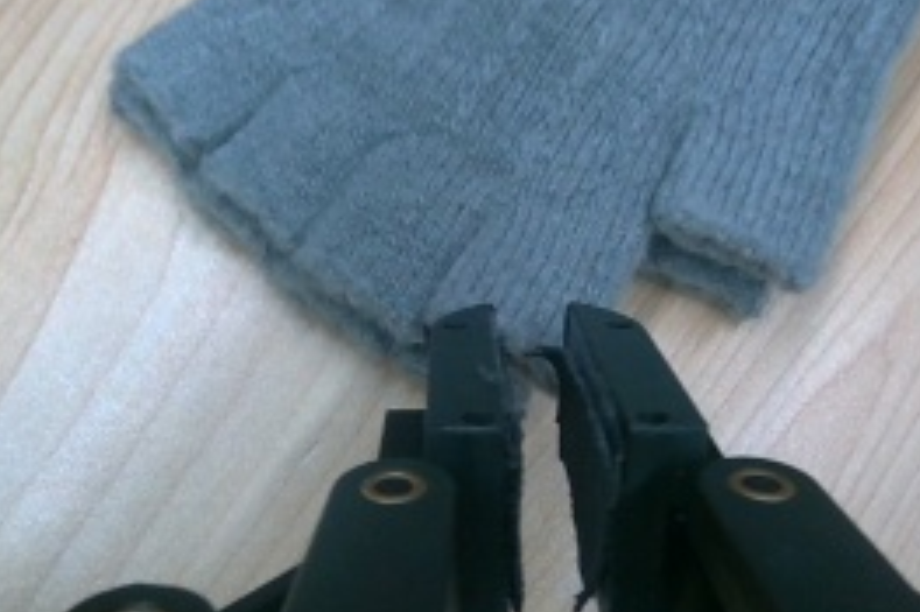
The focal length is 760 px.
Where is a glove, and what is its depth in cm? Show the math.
Position in the image: (466, 131)
Opposite edges: (180, 160), (855, 160)
Size in pixels = 855 - 180 = 675 px
Physical size ≈ 11.4 cm
Depth = focal length * physical size / size in pixels = 760 * 11.4 / 675 = 12.8 cm
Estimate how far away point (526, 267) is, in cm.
10.9
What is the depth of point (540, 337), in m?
0.105
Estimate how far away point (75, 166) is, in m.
0.137
